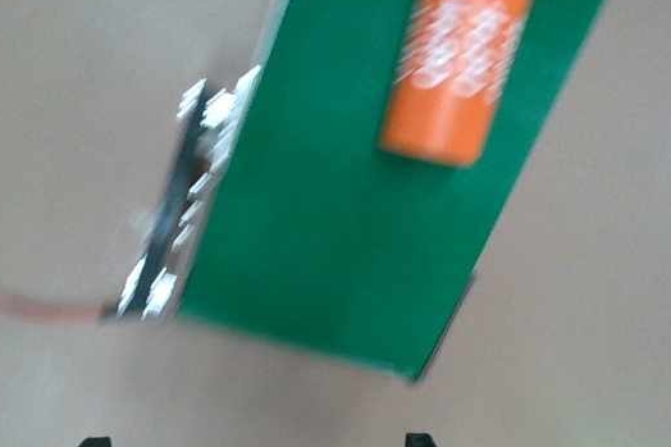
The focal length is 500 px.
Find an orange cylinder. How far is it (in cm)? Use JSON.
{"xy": [473, 4], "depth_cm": 21.3}
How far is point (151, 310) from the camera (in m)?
0.267
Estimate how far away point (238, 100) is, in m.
0.236
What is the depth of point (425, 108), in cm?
22.9
